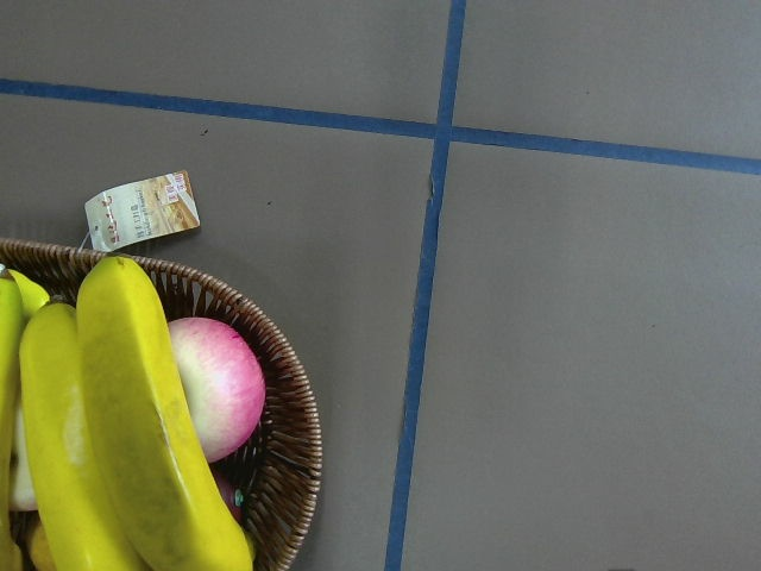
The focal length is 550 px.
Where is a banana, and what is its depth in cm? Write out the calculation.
Location: (178, 522)
Edges: (93, 444), (188, 409)
Apparent size = sqrt((188 - 93)^2 + (444 - 409)^2) = 101 px
Physical size: about 4.4 cm
Distance from the camera = focal length * physical size / apparent size = 550 * 4.4 / 101 = 24.0 cm
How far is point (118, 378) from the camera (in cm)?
24.7
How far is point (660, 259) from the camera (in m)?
0.361
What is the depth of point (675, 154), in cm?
36.4
